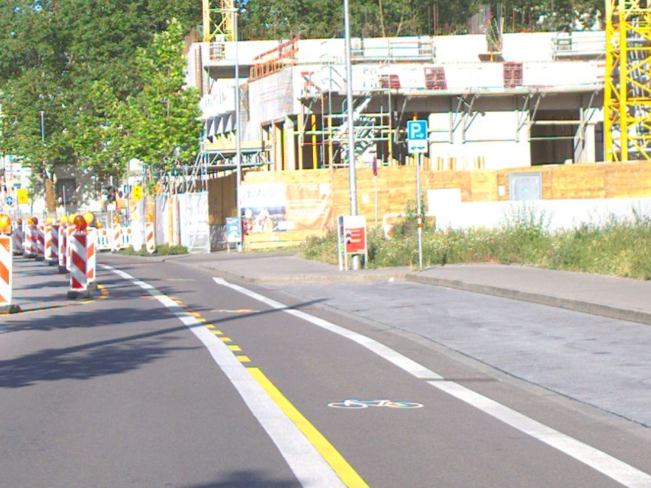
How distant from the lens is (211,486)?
558 inches

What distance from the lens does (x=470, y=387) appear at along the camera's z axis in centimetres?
2246

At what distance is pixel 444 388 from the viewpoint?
22.3 metres

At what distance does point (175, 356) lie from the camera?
26.4m

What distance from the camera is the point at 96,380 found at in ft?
75.4

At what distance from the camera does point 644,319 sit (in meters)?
32.1

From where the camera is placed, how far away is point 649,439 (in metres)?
17.4

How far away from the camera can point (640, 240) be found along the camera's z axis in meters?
46.9

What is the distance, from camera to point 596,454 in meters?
16.2

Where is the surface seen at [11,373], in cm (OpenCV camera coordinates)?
(-298, 122, 2387)
